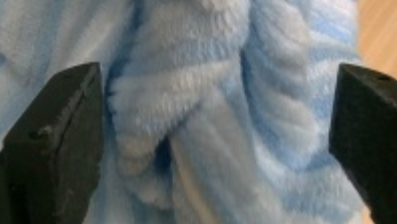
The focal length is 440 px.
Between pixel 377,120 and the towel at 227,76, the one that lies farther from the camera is the towel at 227,76.
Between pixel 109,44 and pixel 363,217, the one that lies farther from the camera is pixel 363,217.
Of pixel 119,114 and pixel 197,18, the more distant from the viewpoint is pixel 119,114.
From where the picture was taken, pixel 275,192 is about 125mm away.
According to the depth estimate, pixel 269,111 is 124mm from the camera.
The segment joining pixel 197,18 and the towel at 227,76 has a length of 17mm.
